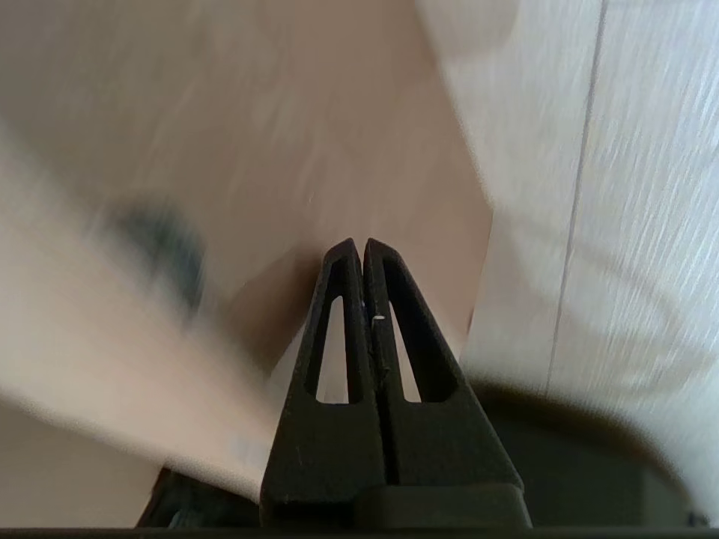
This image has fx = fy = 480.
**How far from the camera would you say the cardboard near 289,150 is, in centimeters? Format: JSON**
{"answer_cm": 11.5}

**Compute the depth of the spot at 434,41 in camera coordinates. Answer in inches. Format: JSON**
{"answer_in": 7.5}

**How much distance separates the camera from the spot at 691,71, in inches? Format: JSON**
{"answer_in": 6.8}

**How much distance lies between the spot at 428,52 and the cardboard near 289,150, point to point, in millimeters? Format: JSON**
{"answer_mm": 101}

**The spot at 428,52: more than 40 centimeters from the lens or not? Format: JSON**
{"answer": false}

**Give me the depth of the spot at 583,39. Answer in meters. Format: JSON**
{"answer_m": 0.175}

